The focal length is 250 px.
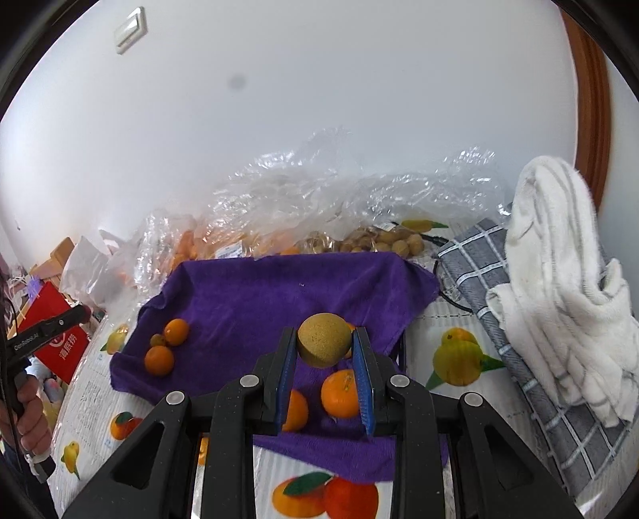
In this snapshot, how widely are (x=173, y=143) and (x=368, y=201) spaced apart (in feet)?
1.21

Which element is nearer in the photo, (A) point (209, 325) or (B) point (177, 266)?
(A) point (209, 325)

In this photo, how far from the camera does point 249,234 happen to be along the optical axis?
0.35 m

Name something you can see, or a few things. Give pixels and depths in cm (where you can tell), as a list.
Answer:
- round tan fruit (324, 344): 10.7 cm
- white towel (559, 288)
- grey checked cloth (490, 326): 18.3 cm

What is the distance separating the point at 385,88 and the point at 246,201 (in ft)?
0.85

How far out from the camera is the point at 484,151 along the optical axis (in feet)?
0.74

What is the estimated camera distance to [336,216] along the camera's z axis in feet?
0.98

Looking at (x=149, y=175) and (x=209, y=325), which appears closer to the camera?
(x=209, y=325)

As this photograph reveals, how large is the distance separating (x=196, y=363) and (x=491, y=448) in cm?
28.3

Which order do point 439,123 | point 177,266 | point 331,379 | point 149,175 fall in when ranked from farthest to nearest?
1. point 149,175
2. point 177,266
3. point 439,123
4. point 331,379

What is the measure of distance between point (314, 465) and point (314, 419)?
0.04 metres

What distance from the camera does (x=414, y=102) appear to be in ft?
0.88

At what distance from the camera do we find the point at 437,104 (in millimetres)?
261

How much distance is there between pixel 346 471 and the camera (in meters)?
0.14

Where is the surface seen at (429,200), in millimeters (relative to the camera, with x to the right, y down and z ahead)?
(113, -76, 238)

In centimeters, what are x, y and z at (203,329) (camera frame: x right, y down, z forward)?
(-15.2, 7.3, 28.0)

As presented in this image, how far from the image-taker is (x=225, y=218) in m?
0.34

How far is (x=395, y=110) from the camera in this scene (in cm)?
28.0
